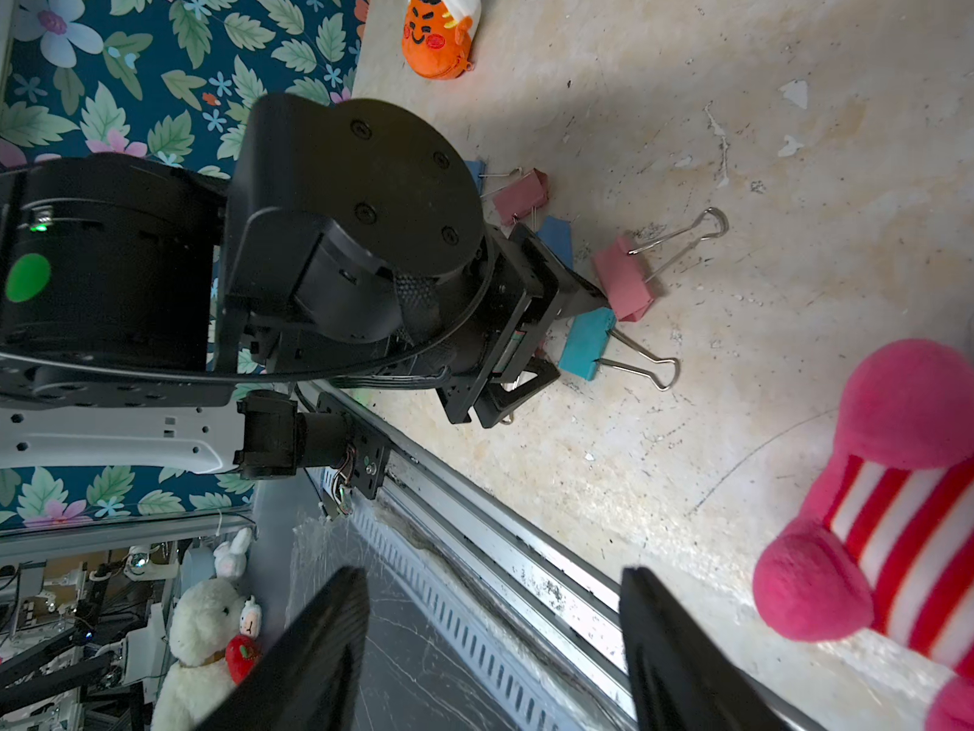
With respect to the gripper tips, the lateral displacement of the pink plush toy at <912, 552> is 0.142 metres right.
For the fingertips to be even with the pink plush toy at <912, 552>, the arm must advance 0.033 metres.
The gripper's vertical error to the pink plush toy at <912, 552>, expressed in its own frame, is 0.028 metres down.
